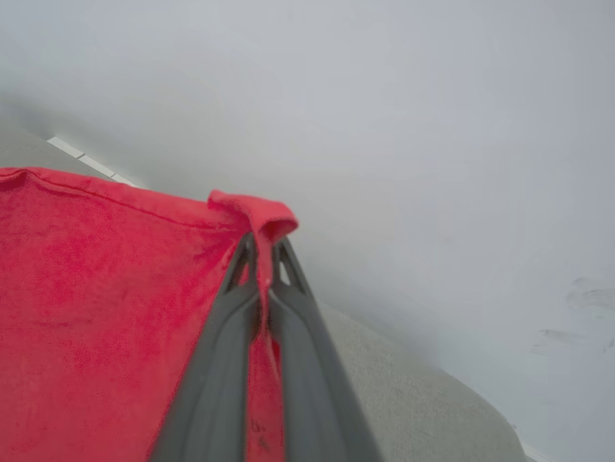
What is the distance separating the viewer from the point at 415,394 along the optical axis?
39.9 centimetres

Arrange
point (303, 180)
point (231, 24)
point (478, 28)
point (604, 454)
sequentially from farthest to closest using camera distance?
1. point (604, 454)
2. point (303, 180)
3. point (231, 24)
4. point (478, 28)

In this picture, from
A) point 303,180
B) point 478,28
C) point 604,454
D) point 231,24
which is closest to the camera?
point 478,28

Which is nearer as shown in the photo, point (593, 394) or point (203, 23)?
point (203, 23)

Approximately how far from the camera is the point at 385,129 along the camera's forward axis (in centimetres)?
42.7

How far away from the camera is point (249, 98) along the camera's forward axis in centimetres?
46.0

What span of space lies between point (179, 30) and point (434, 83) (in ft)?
1.102

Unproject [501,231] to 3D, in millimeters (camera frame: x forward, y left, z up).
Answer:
(460, -244, 0)

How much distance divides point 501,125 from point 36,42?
75.8cm

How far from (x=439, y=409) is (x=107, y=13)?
0.688 meters

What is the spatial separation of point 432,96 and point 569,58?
0.119 meters

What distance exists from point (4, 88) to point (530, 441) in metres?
1.345

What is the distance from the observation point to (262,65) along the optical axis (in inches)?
16.79

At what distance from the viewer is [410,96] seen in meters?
0.394

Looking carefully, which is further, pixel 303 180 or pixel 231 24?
pixel 303 180

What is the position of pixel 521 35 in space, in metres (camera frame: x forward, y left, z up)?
(0.328, -0.197, 0.181)

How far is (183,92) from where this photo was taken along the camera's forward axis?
0.492 meters

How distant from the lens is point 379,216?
51.1 cm

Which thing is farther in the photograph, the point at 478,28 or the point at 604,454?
the point at 604,454

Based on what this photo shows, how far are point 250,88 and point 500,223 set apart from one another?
0.368 m

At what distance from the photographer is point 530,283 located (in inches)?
19.35

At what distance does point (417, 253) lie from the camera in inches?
20.84

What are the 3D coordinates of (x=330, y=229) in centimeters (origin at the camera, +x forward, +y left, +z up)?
(56.0, -3.5, 0.3)
